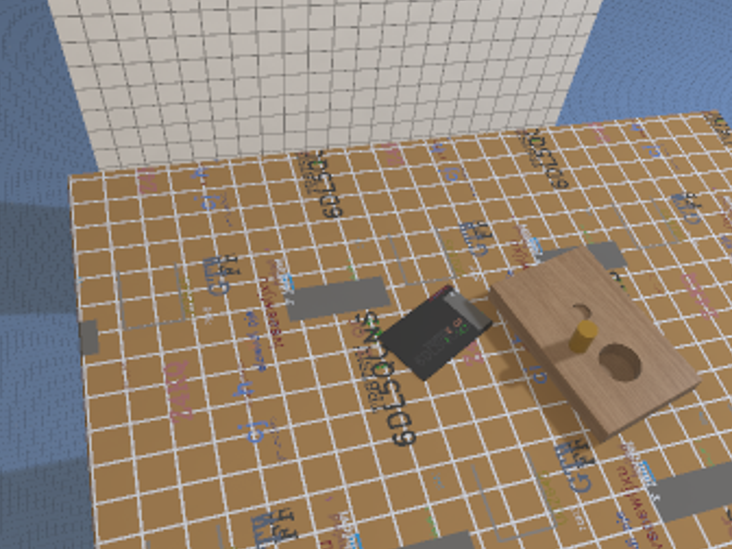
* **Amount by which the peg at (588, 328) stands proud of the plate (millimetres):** 24
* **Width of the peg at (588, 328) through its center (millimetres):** 17
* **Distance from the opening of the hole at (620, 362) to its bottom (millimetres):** 15
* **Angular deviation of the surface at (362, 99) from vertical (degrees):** 0
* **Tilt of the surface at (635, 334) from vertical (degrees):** 89
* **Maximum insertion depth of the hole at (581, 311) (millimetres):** 4
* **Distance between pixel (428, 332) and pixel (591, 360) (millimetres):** 133
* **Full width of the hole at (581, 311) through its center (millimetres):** 17
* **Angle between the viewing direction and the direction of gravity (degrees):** 38
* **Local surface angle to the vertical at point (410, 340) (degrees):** 90
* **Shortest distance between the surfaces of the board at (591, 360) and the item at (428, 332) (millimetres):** 11
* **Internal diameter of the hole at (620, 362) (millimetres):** 36
